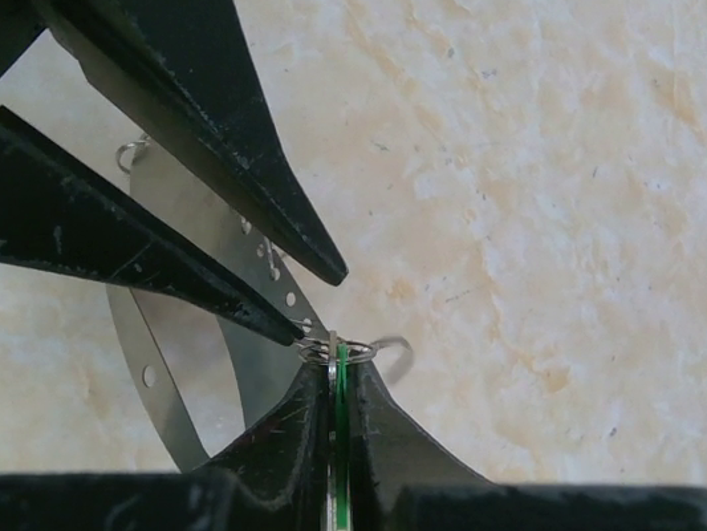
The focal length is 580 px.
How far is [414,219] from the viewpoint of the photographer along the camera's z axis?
29.3 cm

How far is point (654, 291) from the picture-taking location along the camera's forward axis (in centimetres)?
36.3

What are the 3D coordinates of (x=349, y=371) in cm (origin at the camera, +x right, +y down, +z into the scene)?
(-0.1, 2.3, 12.5)

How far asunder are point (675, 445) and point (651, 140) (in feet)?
0.652

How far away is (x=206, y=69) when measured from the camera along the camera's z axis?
0.080m

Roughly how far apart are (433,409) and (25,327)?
0.618 feet

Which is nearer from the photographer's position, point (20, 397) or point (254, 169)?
point (254, 169)

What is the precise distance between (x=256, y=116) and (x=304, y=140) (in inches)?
7.17

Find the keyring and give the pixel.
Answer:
(337, 349)

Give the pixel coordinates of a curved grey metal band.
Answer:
(147, 379)

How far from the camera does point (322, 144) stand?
0.899ft

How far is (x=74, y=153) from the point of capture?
23.0 centimetres

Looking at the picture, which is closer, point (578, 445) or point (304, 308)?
point (304, 308)

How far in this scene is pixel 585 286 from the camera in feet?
1.112

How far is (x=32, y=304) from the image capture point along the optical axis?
22.0cm

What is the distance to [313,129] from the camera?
0.272m

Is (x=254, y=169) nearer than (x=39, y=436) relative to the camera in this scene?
Yes

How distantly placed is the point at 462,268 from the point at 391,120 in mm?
85

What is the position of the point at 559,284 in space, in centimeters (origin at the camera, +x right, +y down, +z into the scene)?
(11.9, 1.1, 33.0)
